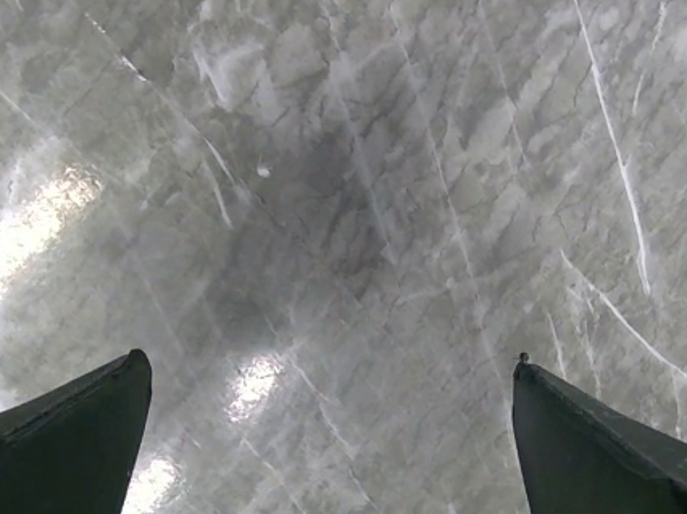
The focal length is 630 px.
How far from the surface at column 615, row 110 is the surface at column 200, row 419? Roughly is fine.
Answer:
~21 cm.
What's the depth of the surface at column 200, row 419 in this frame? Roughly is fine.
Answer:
~23 cm.
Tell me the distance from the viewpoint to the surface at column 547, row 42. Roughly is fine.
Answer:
~25 cm.
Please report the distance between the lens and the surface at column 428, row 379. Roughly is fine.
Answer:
~25 cm.
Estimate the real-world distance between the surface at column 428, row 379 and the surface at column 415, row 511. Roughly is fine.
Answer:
~6 cm.
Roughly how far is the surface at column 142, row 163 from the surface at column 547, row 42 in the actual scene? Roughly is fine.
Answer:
~16 cm.
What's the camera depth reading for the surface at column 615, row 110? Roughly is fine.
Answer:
~26 cm.
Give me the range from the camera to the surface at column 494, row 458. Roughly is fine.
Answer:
~26 cm.
